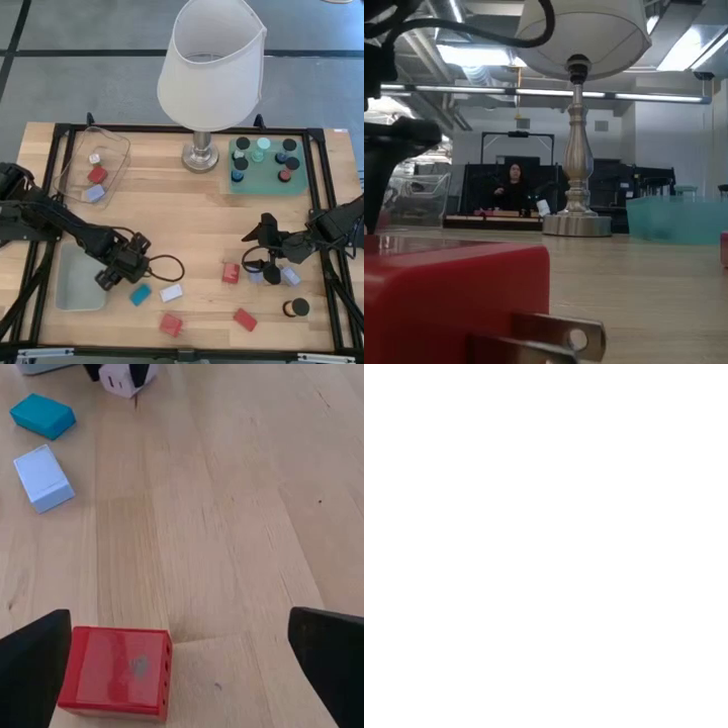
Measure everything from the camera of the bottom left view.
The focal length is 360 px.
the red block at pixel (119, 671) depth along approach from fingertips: 6 cm
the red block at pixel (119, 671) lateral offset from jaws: left: 3 cm
